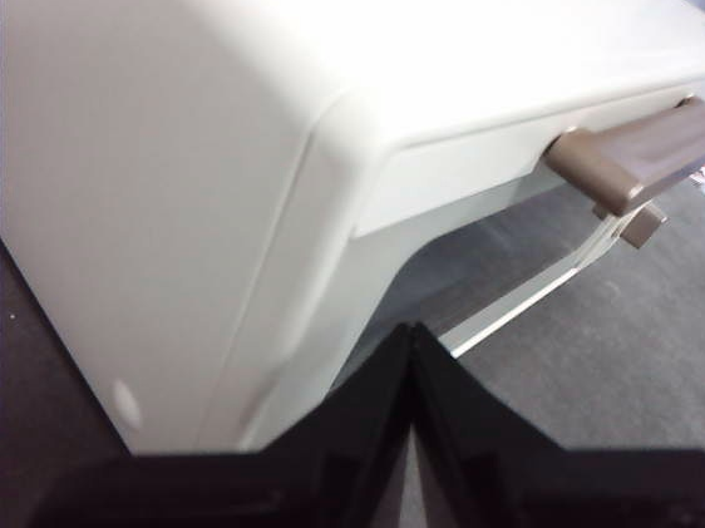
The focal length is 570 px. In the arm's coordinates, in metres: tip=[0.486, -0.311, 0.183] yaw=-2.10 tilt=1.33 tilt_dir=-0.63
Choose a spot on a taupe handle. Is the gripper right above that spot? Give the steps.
Taupe handle: at (639, 157)
Going straight down, the gripper lands: below the picture
Error right in the picture ≈ 0.057 m
Error up in the picture ≈ 0.067 m
Picture right, in the arm's axes = (cos(yaw), sin(yaw)) = (cos(-2.10), sin(-2.10)) = (-0.505, -0.863)
Picture up, in the arm's axes = (-sin(yaw), cos(yaw)) = (0.863, -0.505)
Move = error right × picture right + error up × picture up = 0.057 × (-0.505, -0.863) + 0.067 × (0.863, -0.505) = (0.029, -0.083) m
New position = tip + move = (0.486, -0.311) + (0.029, -0.083) = (0.515, -0.394) m
Length of the move = √(0.029² + (-0.083)²) = 0.088 m
Lined up (within 0.02 m)? 0.088 ≥ 0.02, so no
